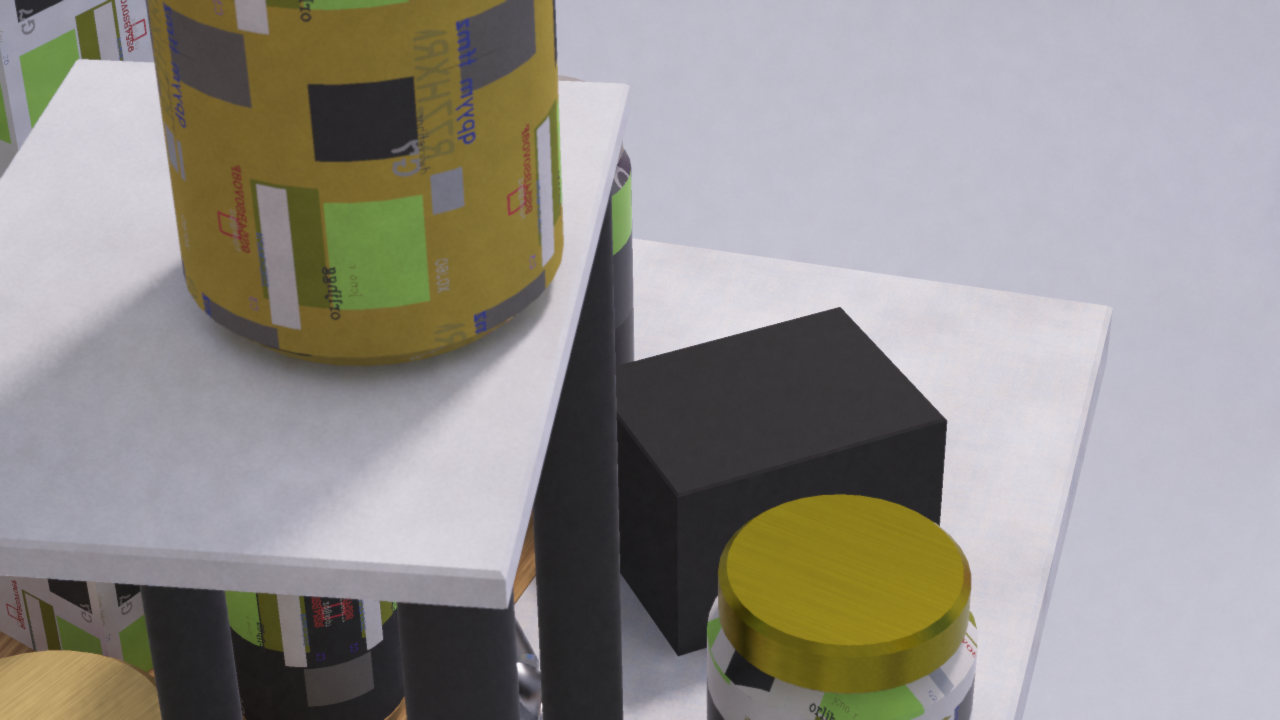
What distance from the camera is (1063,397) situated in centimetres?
88.9

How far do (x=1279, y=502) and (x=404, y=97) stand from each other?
6.513 feet

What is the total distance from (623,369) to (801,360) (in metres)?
0.057

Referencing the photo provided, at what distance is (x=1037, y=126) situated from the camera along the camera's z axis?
286.7 centimetres

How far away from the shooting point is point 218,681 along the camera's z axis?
0.615m

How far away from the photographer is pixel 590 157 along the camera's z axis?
506 mm

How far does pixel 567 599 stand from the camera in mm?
582

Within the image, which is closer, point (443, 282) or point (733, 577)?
point (443, 282)

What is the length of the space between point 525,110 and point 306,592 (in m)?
0.091

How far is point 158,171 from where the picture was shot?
1.651ft

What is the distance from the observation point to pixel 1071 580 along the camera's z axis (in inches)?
86.55

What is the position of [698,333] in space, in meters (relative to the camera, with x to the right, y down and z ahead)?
(0.022, -0.010, 0.926)

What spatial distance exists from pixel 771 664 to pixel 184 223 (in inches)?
7.98

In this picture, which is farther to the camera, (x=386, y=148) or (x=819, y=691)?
(x=819, y=691)

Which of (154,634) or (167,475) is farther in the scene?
(154,634)

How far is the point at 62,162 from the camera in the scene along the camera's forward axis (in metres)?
0.507

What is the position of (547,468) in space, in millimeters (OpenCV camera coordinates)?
(-21, 24, 562)

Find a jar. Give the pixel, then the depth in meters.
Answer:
[841,616], 0.582 meters
